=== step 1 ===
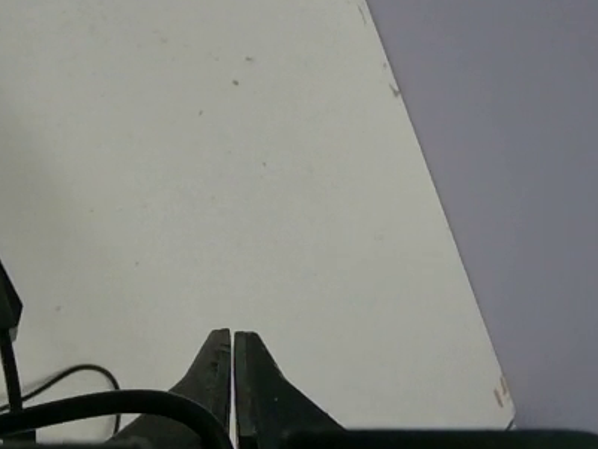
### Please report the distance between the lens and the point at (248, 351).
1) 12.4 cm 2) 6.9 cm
1)

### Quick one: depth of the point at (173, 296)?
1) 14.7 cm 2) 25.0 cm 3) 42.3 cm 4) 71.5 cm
3)

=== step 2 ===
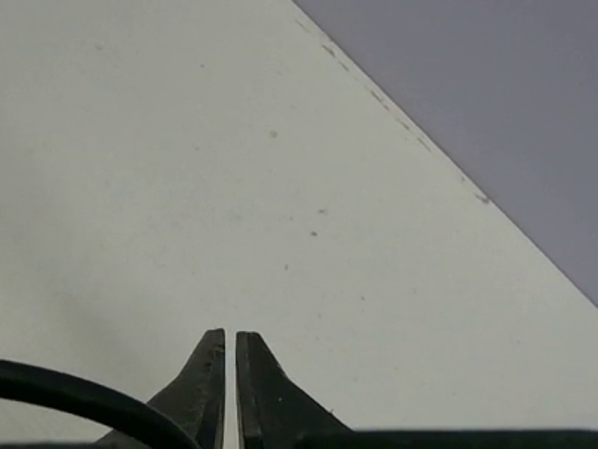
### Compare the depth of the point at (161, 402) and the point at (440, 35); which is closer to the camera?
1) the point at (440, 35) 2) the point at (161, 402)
2)

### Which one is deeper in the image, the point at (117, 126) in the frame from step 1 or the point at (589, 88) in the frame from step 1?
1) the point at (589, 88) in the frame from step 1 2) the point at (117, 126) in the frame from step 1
1)

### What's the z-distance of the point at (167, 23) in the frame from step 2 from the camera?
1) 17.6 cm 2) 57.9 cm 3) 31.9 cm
2)

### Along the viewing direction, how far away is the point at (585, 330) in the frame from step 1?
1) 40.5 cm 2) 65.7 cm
2)

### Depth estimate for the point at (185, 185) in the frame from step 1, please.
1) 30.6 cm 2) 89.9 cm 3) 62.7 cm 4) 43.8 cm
4)

